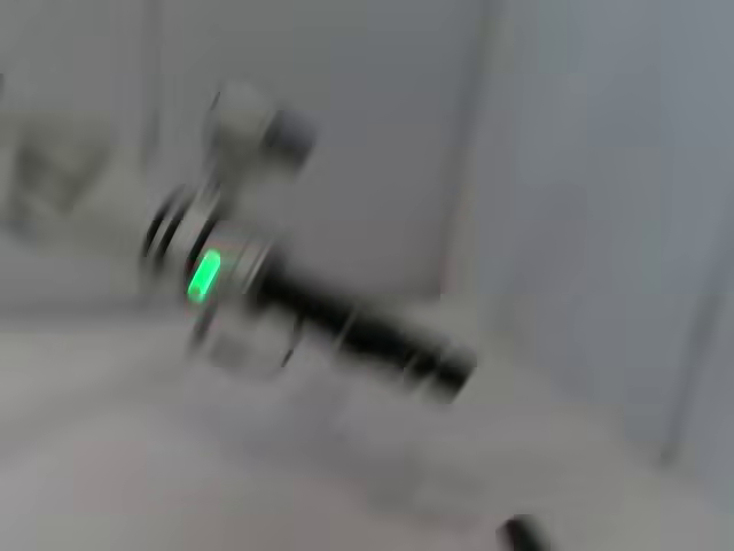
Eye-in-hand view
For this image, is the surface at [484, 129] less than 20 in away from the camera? Nope
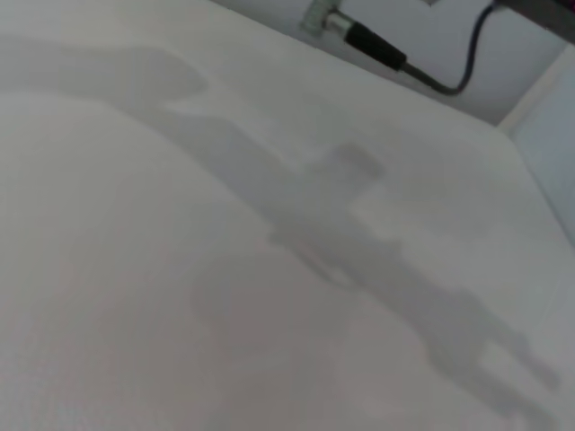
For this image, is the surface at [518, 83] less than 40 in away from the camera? Yep
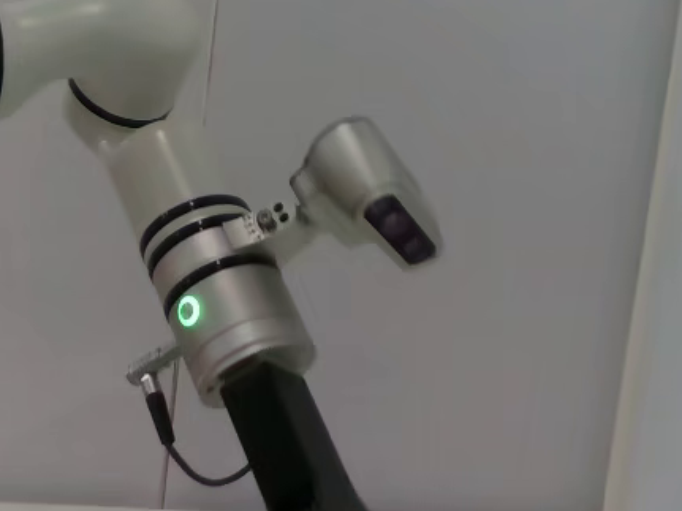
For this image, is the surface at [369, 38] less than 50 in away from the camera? Yep
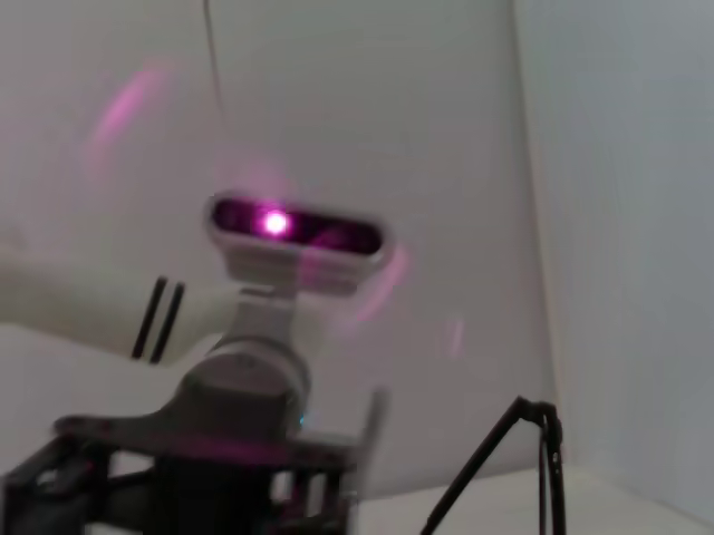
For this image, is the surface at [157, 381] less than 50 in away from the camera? Yep
